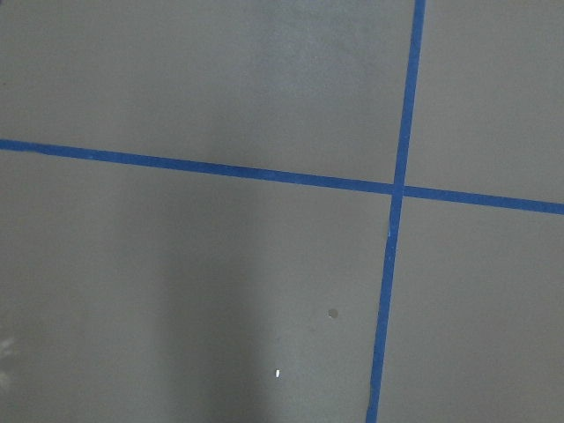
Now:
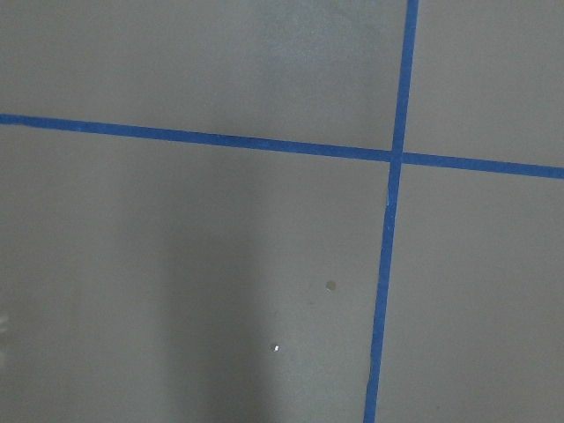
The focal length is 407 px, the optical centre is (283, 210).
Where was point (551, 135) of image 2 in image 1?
[545, 172]
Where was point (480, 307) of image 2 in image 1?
[477, 337]
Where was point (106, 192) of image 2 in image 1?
[115, 219]
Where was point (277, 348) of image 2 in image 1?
[279, 373]
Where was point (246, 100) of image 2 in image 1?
[254, 133]
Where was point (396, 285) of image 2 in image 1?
[396, 314]
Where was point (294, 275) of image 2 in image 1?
[298, 303]
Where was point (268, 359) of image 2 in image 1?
[270, 384]
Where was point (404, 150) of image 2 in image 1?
[406, 183]
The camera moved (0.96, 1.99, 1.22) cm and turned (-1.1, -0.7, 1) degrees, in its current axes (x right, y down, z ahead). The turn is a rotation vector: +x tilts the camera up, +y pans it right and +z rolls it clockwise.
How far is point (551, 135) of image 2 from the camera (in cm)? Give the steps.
Same point in image 1: (545, 172)
Lens distortion: small
Corrected for the turn = (545, 172) rotated by (1.1, 0.7, -1) degrees = (552, 159)
Shift in y = 159 − 135 = 24 px
Pixels from centre = 159 − 210 = -51 px
Depth = (focal length × move down − pixels from centre × move ahead) ÷ shift = (407 × 1.99 − (-51) × 1.22) ÷ 24 = (809.93 − (-62.22)) ÷ 24 = 872.15 ÷ 24 = 36.3 cm
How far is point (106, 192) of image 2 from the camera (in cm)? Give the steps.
Same point in image 1: (115, 219)
Lens distortion: small
Corrected for the turn = (115, 219) rotated by (1.1, 0.7, -1) degrees = (121, 214)
Shift in y = 214 − 192 = 22 px
Pixels from centre = 214 − 210 = 4 px
Depth = (focal length × move down − pixels from centre × move ahead) ÷ shift = (407 × 1.99 − 4 × 1.22) ÷ 22 = (809.93 − 4.88) ÷ 22 = 805.05 ÷ 22 = 36.6 cm
